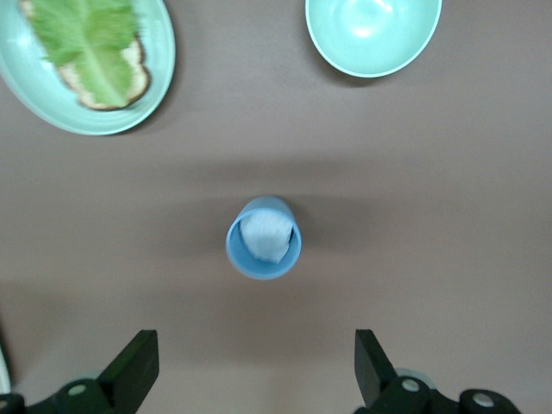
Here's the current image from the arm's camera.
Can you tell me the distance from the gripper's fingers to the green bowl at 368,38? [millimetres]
351mm
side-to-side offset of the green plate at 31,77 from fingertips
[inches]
11.0in to the left
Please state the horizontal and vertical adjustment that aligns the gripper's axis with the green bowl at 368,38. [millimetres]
112mm to the right, 238mm up
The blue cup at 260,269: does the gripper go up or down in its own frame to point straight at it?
Down
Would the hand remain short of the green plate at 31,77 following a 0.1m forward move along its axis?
Yes
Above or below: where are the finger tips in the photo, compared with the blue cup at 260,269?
Below
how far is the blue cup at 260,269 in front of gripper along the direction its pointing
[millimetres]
222mm
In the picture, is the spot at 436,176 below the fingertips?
No
